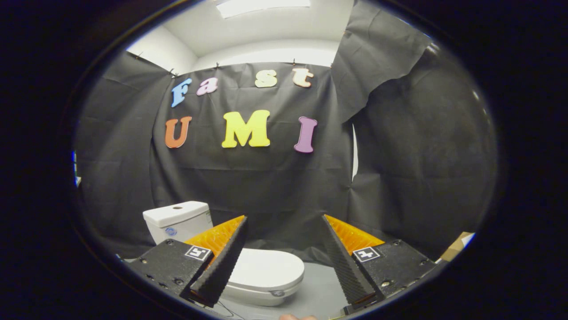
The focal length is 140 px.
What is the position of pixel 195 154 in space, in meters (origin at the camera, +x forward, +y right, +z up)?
(0.993, -0.764, 0.076)

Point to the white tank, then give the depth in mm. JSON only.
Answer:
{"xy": [177, 220], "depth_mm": 378}

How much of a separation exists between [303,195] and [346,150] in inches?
20.15

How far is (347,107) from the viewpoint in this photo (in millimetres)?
876

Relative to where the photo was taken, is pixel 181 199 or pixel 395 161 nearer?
pixel 395 161

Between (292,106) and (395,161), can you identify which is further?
(292,106)

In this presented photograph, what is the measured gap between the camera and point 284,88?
1.069 meters

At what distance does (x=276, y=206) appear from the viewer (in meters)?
1.102

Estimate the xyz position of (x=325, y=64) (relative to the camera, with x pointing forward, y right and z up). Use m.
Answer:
(1.109, 0.387, 1.172)

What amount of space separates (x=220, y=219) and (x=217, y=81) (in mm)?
1453

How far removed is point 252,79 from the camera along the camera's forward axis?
1.055 metres

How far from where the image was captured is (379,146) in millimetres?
627

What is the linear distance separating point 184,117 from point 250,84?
26.60 inches

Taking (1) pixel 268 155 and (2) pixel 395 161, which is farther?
(1) pixel 268 155

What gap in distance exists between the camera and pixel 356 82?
2.162 ft

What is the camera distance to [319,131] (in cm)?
106.0

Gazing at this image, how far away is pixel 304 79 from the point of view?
108.3cm

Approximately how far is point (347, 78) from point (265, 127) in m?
0.747
